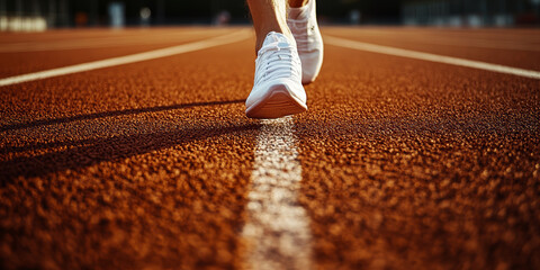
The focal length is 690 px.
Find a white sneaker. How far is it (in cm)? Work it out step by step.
Position in the image: (277, 80)
Edge pixels: (272, 117), (281, 34)
Apparent size = sqrt((281 - 272)**2 + (117 - 34)**2) = 83 px
Real size ~ 14.2 cm
Distance = focal length * real size / apparent size = 690 * 14.2 / 83 = 118.0 cm
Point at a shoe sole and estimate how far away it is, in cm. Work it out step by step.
Position in the image: (276, 105)
Edge pixels: (245, 110), (299, 100)
Apparent size = sqrt((299 - 245)**2 + (110 - 100)**2) = 55 px
Real size ~ 9.2 cm
Distance = focal length * real size / apparent size = 690 * 9.2 / 55 = 115.4 cm
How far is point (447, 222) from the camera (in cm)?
80.2
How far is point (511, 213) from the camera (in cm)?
81.5
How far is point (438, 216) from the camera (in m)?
0.813
